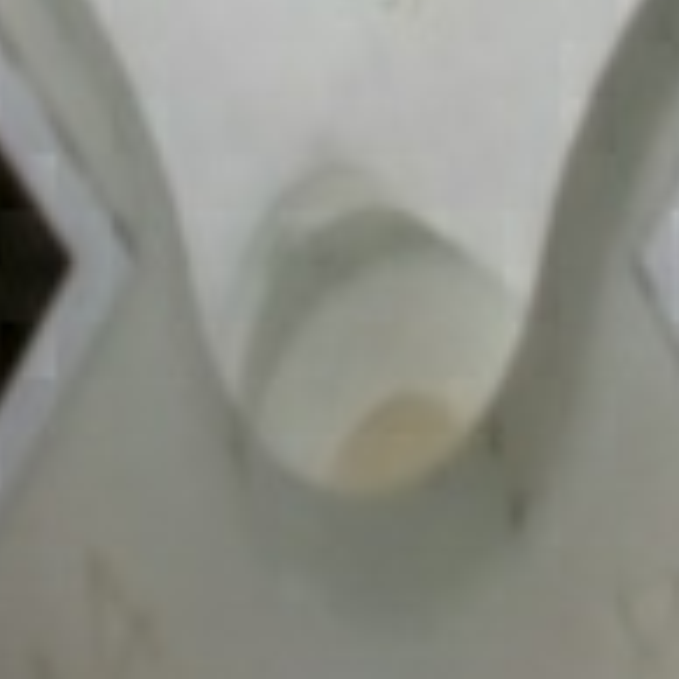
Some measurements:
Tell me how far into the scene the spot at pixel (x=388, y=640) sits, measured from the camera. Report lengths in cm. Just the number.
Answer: 6.9
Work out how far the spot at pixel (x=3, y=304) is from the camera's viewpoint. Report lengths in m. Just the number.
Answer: 0.061
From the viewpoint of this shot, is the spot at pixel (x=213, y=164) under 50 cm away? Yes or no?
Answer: yes
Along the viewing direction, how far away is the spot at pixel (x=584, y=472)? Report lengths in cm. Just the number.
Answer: 6.5
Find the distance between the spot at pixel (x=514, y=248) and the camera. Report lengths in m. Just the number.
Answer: 0.219
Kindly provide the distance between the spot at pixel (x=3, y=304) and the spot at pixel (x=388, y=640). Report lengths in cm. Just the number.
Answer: 2.6
